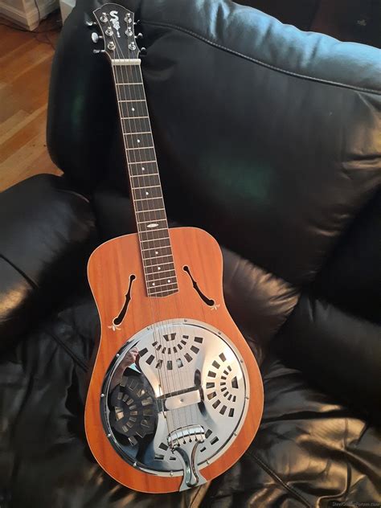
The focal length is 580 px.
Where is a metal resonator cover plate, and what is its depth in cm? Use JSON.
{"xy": [174, 399], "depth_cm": 102.8}
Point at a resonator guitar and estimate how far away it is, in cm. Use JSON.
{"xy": [161, 321], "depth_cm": 106.7}
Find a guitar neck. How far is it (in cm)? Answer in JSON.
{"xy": [144, 179], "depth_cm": 110.6}
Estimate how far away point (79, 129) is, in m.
1.174
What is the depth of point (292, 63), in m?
1.020
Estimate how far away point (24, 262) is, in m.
1.146
